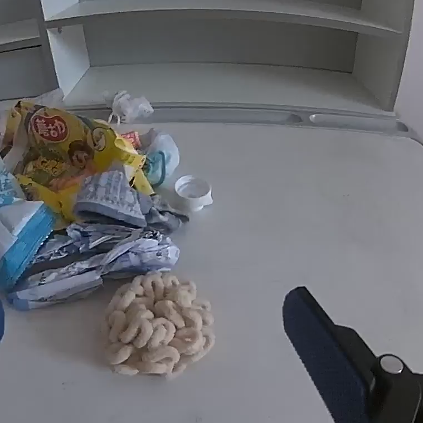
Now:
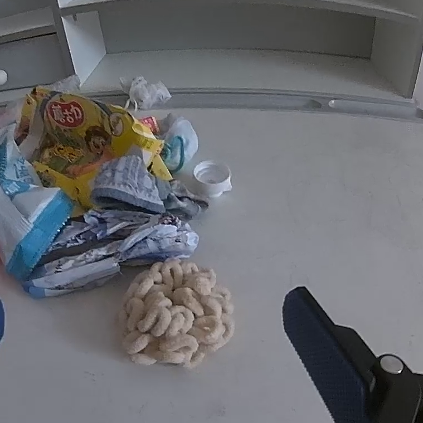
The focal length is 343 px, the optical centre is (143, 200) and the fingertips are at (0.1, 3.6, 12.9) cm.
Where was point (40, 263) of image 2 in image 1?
[24, 276]
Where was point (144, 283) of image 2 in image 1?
[126, 296]
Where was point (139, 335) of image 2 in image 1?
[121, 346]
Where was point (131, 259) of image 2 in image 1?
[113, 273]
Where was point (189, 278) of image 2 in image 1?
[170, 291]
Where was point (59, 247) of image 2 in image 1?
[42, 260]
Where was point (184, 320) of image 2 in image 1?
[166, 332]
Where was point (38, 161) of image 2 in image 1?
[21, 174]
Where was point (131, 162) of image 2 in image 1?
[113, 177]
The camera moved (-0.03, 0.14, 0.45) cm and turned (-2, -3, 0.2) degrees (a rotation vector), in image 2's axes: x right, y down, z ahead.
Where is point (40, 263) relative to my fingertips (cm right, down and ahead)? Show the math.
In image 1: (24, 276)
Lens distortion: too large to triangulate
Depth ~ 23.1 cm
Right of the camera ~ -7.3 cm
Down from the camera ~ 4.5 cm
Offset = (right, down, depth) - fingertips = (-7.3, 4.5, 23.1) - (0.1, 3.6, 12.9) = (-7.4, 0.9, 10.2) cm
Between the fingers? no
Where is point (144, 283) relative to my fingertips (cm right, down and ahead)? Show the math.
In image 1: (126, 296)
Lens distortion: small
Corrected for the turn = (126, 296) rotated by (2, 3, -0.2) degrees = (144, 283)
Parallax in x = 144 - 144 = 0 px, too small to triangulate
Depth ~ 19.5 cm
Right of the camera = (x - centre x) * depth / focal length = (144 - 143) * 19.5 / 343 = 0.1 cm
Down from the camera = (y - centre y) * depth / focal length = (283 - 200) * 19.5 / 343 = 4.7 cm
Offset = (right, down, depth) - fingertips = (0.1, 4.7, 19.5) - (0.1, 3.6, 12.9) = (0.0, 1.1, 6.6) cm
Between the fingers? no
